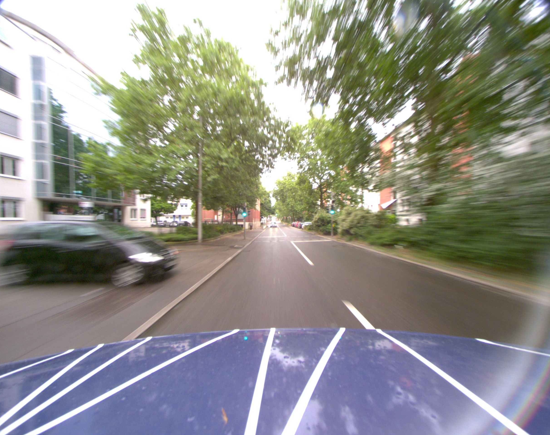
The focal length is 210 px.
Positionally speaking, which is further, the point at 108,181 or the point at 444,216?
the point at 108,181

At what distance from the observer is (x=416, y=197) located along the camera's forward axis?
25.7 feet

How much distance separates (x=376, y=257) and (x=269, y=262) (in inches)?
187

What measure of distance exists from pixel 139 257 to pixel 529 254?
336 inches

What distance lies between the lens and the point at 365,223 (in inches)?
501

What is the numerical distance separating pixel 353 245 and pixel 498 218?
7.38 m

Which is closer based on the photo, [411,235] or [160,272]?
[160,272]

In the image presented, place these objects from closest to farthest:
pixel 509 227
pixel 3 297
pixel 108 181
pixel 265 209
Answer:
pixel 3 297, pixel 509 227, pixel 108 181, pixel 265 209

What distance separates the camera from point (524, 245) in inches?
182

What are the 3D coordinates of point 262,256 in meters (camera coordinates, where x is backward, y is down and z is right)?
(-10.36, 1.96, -0.63)

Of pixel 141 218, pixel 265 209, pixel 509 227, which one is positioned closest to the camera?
pixel 509 227

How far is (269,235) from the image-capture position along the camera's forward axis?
86.7ft

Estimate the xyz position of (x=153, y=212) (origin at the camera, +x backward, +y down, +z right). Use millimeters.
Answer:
(-37767, -953, -22427)

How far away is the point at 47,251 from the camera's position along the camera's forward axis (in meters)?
4.62

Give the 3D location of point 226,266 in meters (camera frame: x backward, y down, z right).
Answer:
(-8.07, 1.94, -1.92)

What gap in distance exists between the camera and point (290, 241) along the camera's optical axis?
17553 millimetres

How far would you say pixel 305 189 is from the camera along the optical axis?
110 ft

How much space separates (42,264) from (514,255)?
33.7 ft

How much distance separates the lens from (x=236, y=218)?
3661 cm

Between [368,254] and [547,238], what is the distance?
19.1ft

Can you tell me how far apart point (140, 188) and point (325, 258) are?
1146 centimetres

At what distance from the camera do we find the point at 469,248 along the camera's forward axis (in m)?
5.41

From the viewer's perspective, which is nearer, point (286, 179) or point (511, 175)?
point (511, 175)
